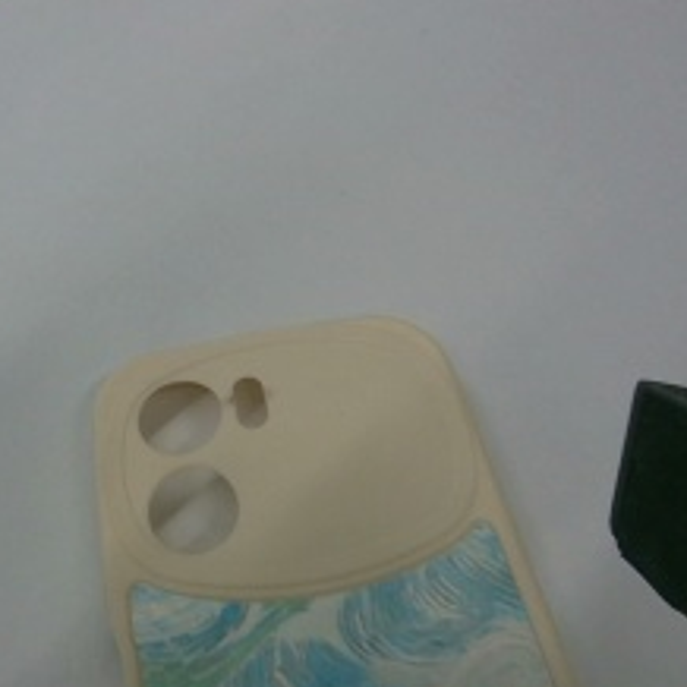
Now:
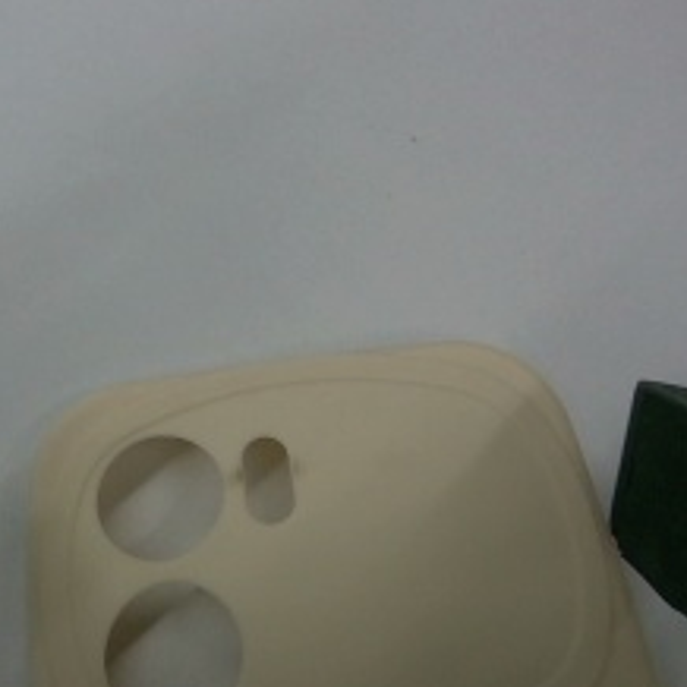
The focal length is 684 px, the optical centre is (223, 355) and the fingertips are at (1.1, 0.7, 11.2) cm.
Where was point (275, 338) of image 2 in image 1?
[254, 325]
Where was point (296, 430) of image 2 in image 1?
[268, 372]
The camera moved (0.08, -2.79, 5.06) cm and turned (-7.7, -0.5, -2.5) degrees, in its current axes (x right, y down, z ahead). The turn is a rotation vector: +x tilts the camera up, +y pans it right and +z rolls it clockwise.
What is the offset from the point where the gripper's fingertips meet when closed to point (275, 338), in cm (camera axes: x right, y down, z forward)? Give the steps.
Match in image 1: (254, 325)
Lens distortion: small
Without the rotation = (254, 325) rotated by (7.7, 0.5, 2.5) degrees = (264, 233)
Parallax in y = 233 - 338 = -105 px
Pixels from centre = 233 - 355 = -122 px
Depth = (focal length · move down - pixels from centre · move ahead) / parallax = (684 · (-2.79) - (-122) · 5.06) / (-105) = (-1908.36 - (-617.32)) / (-105) = -1291.04 / (-105) = 12.3 cm
Right of the camera = (x - centre x) · depth / focal length = (275 - 223) · 12.3 / 684 = 0.9 cm
Down from the camera = (y - centre y) · depth / focal length = (338 - 355) · 12.3 / 684 = -0.3 cm
Offset = (right, down, depth) - fingertips = (0.9, -0.3, 12.3) - (1.1, 0.7, 11.2) = (-0.2, -1.0, 1.1) cm
Between the fingers? maybe
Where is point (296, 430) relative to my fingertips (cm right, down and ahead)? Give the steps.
Match in image 1: (268, 372)
Lens distortion: small
Without the rotation = (268, 372) rotated by (7.7, 0.5, 2.5) degrees = (275, 282)
Parallax in y = 282 - 430 = -148 px
Pixels from centre = 282 - 355 = -73 px
Depth = (focal length · move down - pixels from centre · move ahead) / parallax = (684 · (-2.79) - (-73) · 5.06) / (-148) = (-1908.36 - (-369.38)) / (-148) = -1538.98 / (-148) = 10.4 cm
Right of the camera = (x - centre x) · depth / focal length = (296 - 223) · 10.4 / 684 = 1.1 cm
Down from the camera = (y - centre y) · depth / focal length = (430 - 355) · 10.4 / 684 = 1.1 cm
Offset = (right, down, depth) - fingertips = (1.1, 1.1, 10.4) - (1.1, 0.7, 11.2) = (0.0, 0.4, -0.8) cm
Between the fingers? yes
